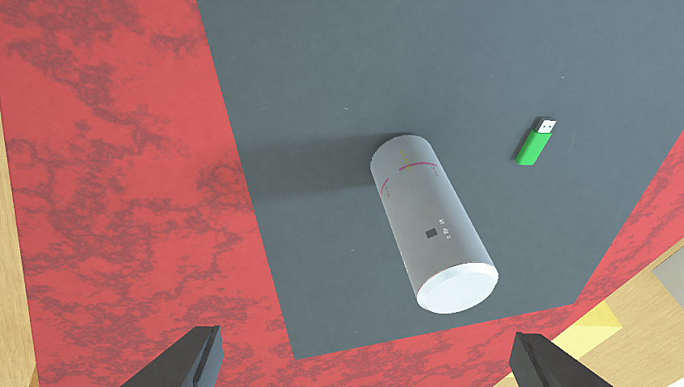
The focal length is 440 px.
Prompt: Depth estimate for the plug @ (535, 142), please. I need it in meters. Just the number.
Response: 0.375

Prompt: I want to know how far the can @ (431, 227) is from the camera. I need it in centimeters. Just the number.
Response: 28.1

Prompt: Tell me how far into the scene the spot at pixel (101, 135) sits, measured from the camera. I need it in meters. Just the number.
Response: 0.302

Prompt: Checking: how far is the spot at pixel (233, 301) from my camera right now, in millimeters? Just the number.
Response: 470

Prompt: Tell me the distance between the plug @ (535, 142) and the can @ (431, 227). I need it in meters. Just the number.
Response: 0.157

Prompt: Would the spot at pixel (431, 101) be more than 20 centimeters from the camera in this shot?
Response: Yes

